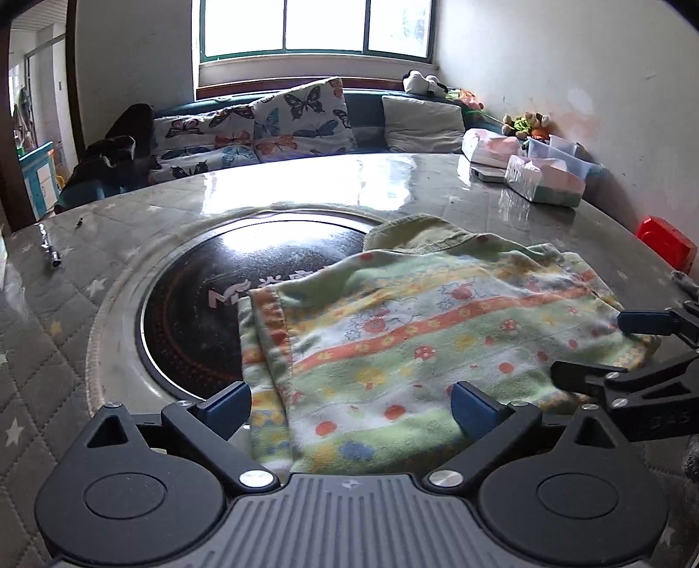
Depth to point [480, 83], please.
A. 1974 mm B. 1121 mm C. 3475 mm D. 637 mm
A. 1974 mm

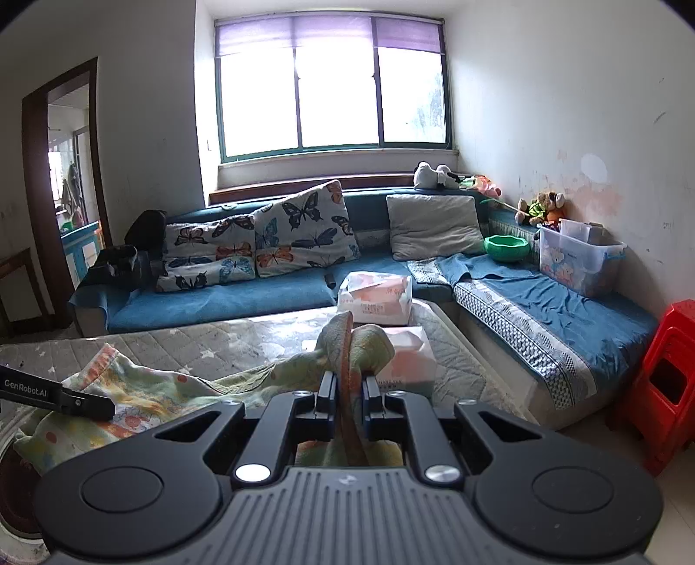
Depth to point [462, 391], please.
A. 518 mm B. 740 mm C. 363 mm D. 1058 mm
C. 363 mm

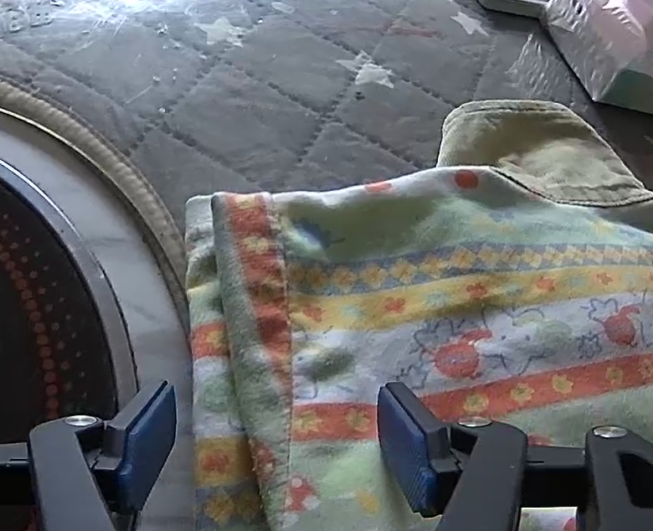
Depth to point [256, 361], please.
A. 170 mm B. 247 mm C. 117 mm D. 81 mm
A. 170 mm

